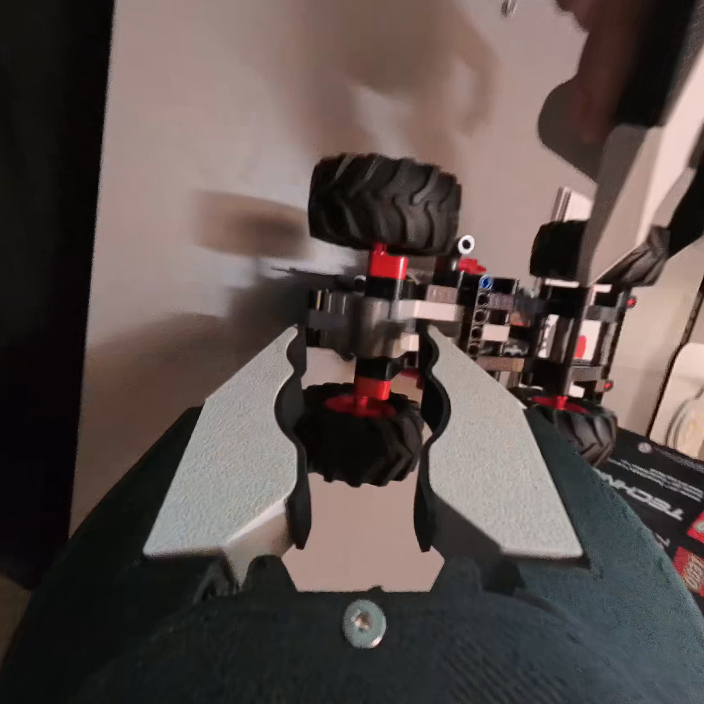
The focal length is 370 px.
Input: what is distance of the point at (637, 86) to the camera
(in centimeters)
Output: 11.1 centimeters
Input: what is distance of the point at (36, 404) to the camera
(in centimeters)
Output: 18.4 centimeters
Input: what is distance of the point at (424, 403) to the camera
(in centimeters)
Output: 10.8 centimeters
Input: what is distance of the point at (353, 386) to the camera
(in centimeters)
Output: 15.7 centimeters
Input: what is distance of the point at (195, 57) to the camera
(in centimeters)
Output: 17.3 centimeters
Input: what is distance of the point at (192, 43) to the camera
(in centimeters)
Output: 17.2 centimeters
